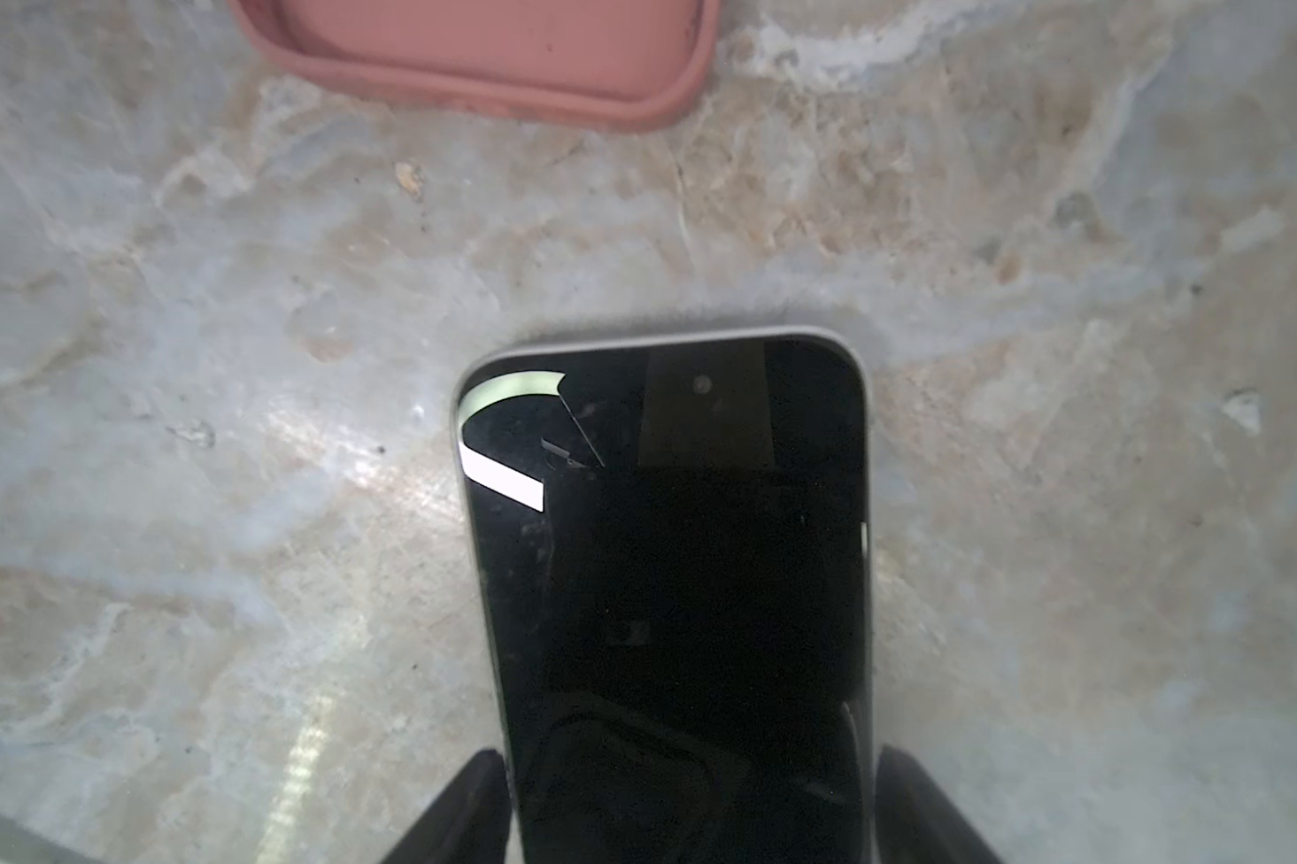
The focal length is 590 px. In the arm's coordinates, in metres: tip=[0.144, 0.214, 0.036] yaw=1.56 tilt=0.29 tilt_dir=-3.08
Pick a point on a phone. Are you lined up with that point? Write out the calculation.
Phone: pixel (675, 555)
Where the gripper would land: (686, 719)
Error right in the picture ~ -0.002 m
Error up in the picture ~ 0.030 m
Picture right, in the arm's axes = (cos(yaw), sin(yaw)) = (cos(1.56), sin(1.56)) = (0.011, 1.000)
Picture up, in the arm's axes = (-sin(yaw), cos(yaw)) = (-1.000, 0.011)
Move = error right * picture right + error up * picture up = -0.002 * (0.011, 1.000) + 0.030 * (-1.000, 0.011) = (-0.030, -0.002) m
Target = tip + move = (0.144, 0.214) + (-0.030, -0.002) = (0.114, 0.212) m
Length of the move = sqrt((-0.030)**2 + (-0.002)**2) = 0.030 m
Lined up (within 0.02 m)? 0.030 >= 0.02, so no
